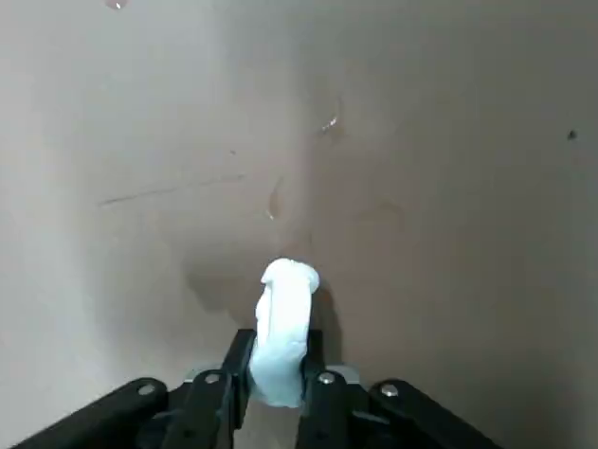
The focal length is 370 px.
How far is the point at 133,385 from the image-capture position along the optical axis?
103mm

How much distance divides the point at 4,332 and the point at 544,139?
0.246m

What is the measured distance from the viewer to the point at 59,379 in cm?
16.5

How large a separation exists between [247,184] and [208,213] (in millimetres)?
21

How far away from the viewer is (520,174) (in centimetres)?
15.1

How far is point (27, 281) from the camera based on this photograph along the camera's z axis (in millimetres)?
159

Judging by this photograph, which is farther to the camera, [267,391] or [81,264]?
[81,264]

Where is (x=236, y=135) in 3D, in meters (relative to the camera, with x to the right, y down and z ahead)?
(-0.025, -0.036, 0.150)

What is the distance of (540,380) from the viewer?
162 mm

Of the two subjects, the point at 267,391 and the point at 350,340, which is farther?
the point at 350,340

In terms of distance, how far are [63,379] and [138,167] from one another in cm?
10.4

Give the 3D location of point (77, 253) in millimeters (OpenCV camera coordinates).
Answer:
(-96, 13, 157)

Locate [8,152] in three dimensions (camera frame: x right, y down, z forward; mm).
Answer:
(-121, -30, 152)

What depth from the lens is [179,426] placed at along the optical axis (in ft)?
0.261

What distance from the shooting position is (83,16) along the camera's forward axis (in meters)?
0.145

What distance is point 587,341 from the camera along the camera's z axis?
0.159 meters

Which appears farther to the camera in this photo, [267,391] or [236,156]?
[236,156]

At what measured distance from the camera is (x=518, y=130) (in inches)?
5.84

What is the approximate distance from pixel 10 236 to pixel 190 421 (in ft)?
0.428

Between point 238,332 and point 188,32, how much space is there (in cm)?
12.0

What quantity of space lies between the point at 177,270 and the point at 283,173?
0.202 feet
